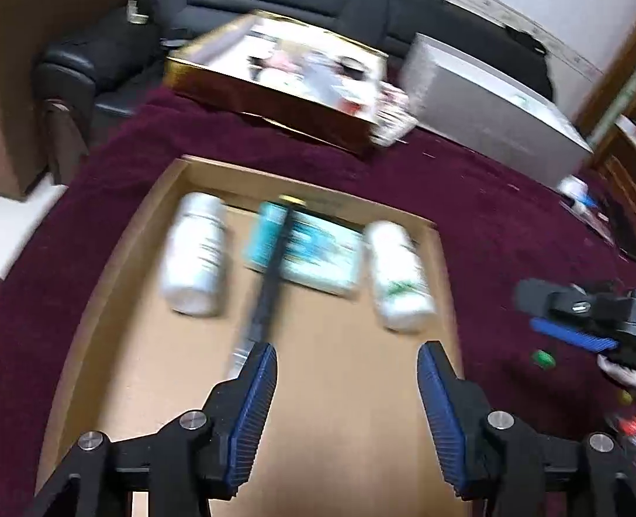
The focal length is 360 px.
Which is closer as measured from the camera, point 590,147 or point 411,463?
point 411,463

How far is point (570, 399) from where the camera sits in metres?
0.25

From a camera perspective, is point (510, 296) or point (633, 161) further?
point (633, 161)

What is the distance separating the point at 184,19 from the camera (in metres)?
1.07

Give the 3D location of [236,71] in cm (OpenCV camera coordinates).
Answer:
(-10.4, -23.0, 39.3)

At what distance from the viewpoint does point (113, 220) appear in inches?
9.02

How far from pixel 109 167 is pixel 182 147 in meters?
0.07

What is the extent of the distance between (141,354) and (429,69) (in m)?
0.45

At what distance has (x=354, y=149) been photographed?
359mm

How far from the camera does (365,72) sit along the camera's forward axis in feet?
1.61

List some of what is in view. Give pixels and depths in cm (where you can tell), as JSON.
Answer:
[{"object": "black marker", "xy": [266, 293], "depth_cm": 21.0}, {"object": "teal tissue pack", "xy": [319, 255], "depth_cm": 24.6}, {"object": "gold tray", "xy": [284, 82]}, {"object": "shallow cardboard box", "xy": [342, 392], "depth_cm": 20.7}, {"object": "armchair", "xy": [21, 59]}, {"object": "white bottle", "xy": [199, 261], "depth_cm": 20.1}]

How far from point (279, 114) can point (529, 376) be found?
339 millimetres

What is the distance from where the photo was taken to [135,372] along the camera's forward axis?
0.584 feet

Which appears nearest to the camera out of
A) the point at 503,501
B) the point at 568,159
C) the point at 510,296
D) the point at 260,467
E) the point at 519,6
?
the point at 503,501

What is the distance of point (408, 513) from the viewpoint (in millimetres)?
166

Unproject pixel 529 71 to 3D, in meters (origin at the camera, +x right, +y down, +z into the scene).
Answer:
(0.912, -0.831, 1.222)

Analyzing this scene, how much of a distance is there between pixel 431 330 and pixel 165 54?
1.32 metres

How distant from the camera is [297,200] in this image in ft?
0.84
